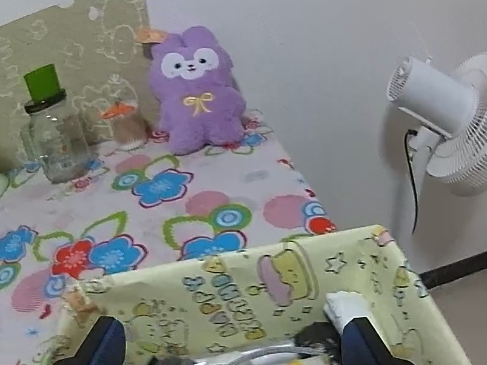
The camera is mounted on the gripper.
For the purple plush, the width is 125 mm.
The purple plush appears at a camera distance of 544 mm.
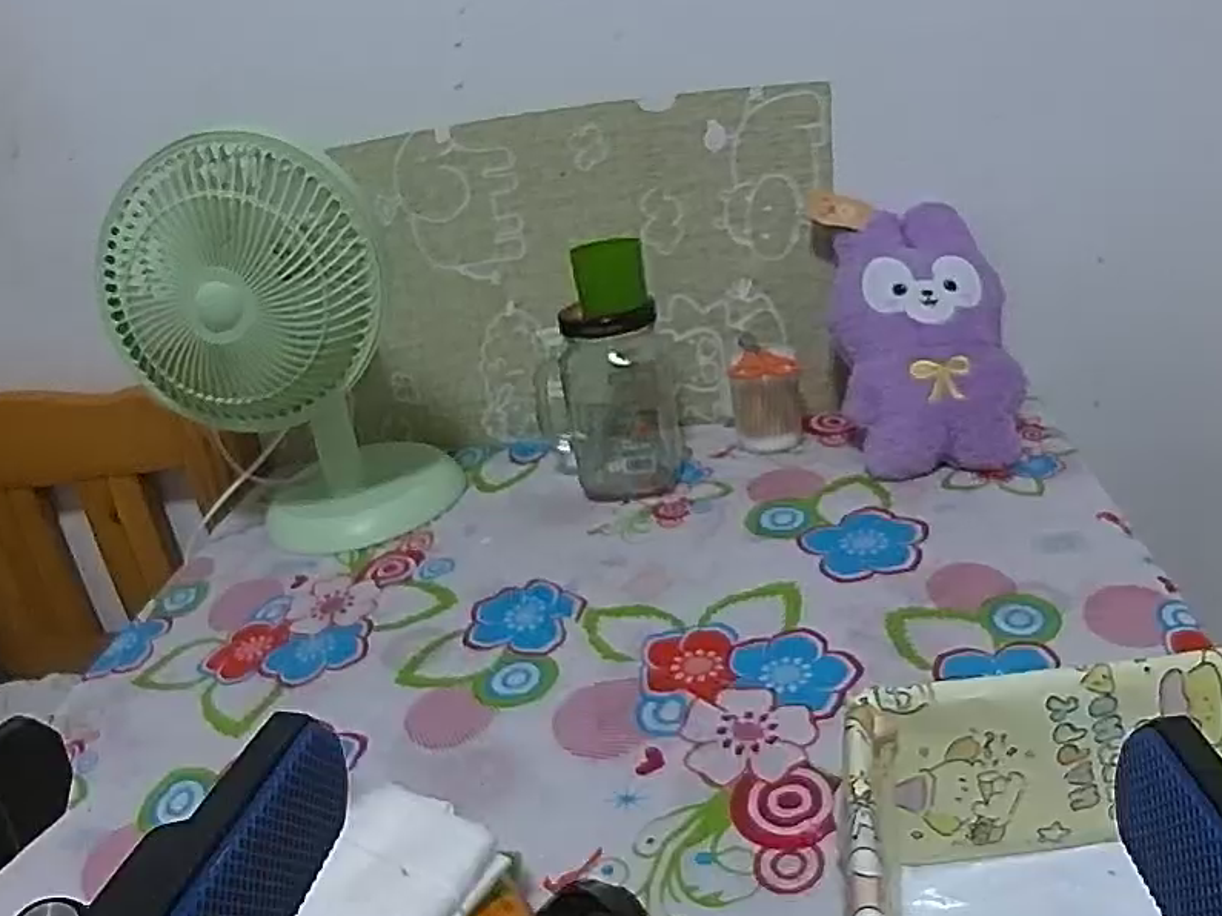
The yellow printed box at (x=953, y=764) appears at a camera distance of 325 mm.
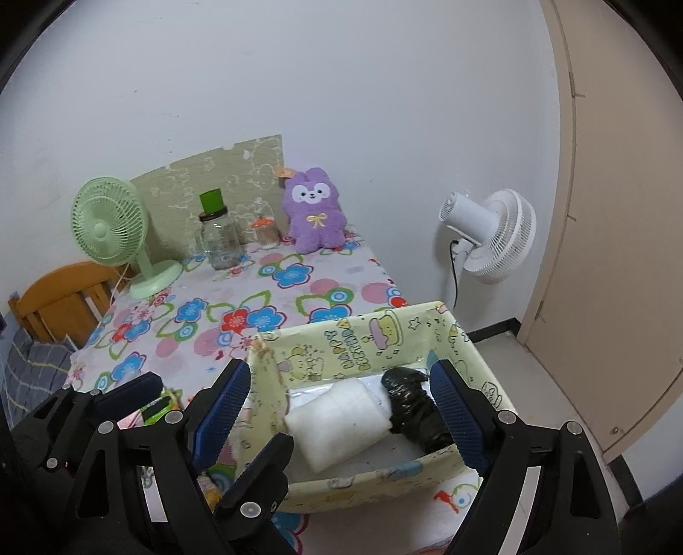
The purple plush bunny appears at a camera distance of 592 mm.
